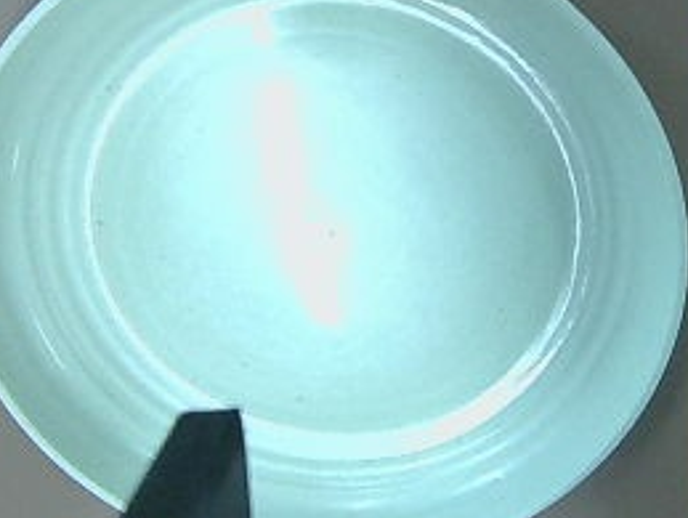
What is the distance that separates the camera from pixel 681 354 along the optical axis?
0.367 m

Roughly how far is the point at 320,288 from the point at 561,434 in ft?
0.269

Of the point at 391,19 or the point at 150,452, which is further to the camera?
the point at 150,452

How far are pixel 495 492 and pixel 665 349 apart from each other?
0.070 metres

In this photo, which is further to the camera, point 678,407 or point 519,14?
point 678,407

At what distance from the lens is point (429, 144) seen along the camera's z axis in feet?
1.113

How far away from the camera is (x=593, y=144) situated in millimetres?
327

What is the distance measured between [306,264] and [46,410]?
0.084 meters

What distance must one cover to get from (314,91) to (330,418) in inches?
4.06

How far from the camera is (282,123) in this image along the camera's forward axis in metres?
0.341

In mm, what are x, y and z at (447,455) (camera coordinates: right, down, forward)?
(31, 59, 378)

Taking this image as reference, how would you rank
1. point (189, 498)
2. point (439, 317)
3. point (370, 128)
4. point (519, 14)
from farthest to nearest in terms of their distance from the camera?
point (439, 317), point (370, 128), point (519, 14), point (189, 498)

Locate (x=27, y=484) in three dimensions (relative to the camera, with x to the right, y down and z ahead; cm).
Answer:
(-9.7, 6.9, 41.3)

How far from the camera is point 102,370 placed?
14.81 inches

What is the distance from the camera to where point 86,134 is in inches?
13.61

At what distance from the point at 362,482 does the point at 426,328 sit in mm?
54

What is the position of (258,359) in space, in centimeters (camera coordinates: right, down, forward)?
(-2.4, 2.9, 37.6)

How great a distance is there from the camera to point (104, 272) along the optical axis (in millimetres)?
366

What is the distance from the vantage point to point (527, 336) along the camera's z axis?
0.361 meters

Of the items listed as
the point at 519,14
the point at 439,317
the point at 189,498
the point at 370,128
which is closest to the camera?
the point at 189,498

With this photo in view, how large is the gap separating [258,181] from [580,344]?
102 millimetres

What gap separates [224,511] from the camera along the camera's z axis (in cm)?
13.9

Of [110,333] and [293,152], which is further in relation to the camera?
[110,333]
